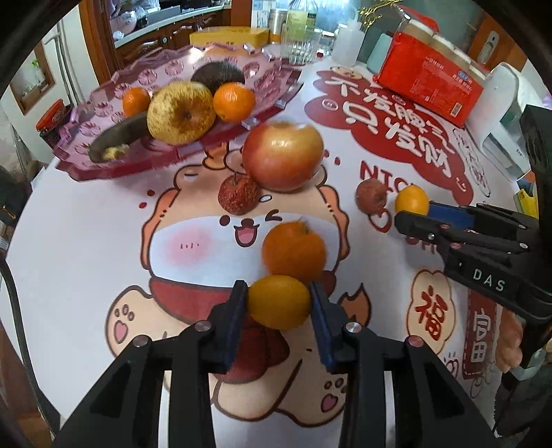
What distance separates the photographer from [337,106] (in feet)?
0.876

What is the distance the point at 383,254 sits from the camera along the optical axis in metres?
0.176

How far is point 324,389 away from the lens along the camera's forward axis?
4.93 inches

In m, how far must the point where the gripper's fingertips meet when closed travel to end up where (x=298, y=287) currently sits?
0.028

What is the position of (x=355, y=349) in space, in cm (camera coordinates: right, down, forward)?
(2.9, 4.2, 6.5)

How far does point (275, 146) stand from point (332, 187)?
0.081m

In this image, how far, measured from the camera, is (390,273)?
16.9 cm

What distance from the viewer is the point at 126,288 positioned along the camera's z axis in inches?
5.48

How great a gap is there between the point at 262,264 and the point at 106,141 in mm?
177

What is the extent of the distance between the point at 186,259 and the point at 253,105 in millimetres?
148

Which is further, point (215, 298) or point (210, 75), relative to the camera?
point (210, 75)

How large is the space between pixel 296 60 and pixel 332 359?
480mm

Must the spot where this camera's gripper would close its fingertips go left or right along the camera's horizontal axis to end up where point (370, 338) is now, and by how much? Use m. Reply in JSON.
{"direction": "right", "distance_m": 0.035}

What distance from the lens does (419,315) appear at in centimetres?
15.4

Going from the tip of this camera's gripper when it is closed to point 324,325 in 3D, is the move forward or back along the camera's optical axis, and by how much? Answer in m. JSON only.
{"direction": "back", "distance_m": 0.053}

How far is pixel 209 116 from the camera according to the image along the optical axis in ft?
0.574

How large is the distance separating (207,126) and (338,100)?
0.221 metres

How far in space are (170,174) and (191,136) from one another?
4.3cm

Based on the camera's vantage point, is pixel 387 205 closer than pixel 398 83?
Yes

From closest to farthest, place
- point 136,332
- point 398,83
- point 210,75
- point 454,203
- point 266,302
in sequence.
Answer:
1. point 266,302
2. point 136,332
3. point 210,75
4. point 454,203
5. point 398,83

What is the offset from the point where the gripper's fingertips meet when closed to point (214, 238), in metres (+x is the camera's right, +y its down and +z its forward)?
(-0.048, -0.031, 0.035)

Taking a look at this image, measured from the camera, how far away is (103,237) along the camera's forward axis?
0.153 metres

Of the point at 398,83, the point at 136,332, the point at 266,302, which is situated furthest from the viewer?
the point at 398,83

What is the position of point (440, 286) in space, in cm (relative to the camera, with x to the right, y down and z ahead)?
(17.4, 5.5, 16.8)

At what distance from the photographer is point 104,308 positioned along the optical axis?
0.422 ft

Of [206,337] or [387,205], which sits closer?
[206,337]

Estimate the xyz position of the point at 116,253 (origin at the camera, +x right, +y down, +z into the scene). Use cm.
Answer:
(-14.0, 1.7, 14.9)
